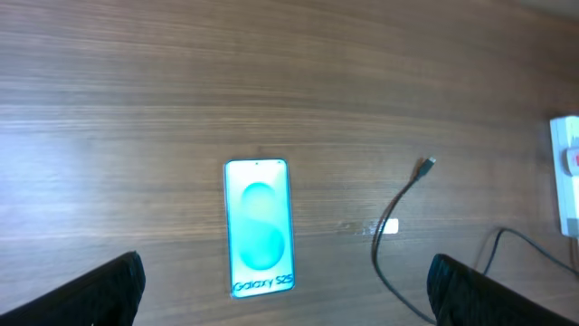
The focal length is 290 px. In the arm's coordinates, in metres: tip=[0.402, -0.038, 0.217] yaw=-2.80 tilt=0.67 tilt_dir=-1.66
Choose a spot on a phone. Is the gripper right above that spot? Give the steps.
Phone: at (258, 200)
Where the gripper would land: (220, 224)
Error right in the picture ≈ 0.039 m
Error up in the picture ≈ 0.026 m
Picture right, in the arm's axes = (cos(yaw), sin(yaw)) = (cos(-2.80), sin(-2.80)) = (-0.942, -0.335)
Picture up, in the arm's axes = (-sin(yaw), cos(yaw)) = (0.335, -0.942)
Move = error right × picture right + error up × picture up = 0.039 × (-0.942, -0.335) + 0.026 × (0.335, -0.942) = (-0.028, -0.038) m
New position = tip + move = (0.402, -0.038) + (-0.028, -0.038) = (0.374, -0.076) m
Distance to move = √((-0.028)² + (-0.038)²) = 0.047 m
Lined up (within 0.02 m)? 0.047 ≥ 0.02, so no
